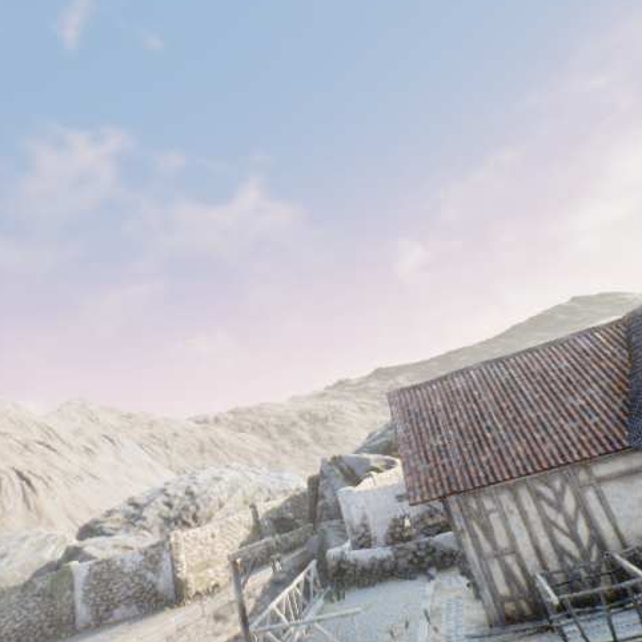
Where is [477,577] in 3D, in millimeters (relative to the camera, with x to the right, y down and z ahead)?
(3743, 6084, 10899)

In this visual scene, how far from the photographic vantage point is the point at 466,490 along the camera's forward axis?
11.2 meters

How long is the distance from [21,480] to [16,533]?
27.0 metres

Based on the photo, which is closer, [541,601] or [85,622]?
[541,601]

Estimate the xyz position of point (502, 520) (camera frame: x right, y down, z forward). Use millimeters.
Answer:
(4421, 4790, 10959)

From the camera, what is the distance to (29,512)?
50.8 meters

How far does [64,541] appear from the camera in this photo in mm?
30014

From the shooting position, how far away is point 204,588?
77.1 ft

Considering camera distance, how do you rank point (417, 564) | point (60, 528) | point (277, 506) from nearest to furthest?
point (417, 564) < point (277, 506) < point (60, 528)

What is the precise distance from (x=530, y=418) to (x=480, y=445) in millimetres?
1567

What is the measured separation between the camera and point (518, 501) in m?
10.9

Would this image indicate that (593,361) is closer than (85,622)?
Yes

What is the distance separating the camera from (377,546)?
58.9 feet

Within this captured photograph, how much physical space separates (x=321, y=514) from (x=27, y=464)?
5207 cm

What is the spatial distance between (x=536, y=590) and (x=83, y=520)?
56.9 meters

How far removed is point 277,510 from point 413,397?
19.5 meters

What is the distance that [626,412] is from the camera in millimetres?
11070

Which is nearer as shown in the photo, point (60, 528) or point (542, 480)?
point (542, 480)

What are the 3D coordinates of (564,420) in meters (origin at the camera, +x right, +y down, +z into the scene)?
(6.41, 2.56, 11.66)

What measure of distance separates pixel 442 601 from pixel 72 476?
64798mm

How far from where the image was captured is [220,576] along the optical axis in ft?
80.8

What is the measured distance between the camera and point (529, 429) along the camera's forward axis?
1181 cm

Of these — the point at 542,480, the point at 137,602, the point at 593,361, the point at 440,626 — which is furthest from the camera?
the point at 137,602
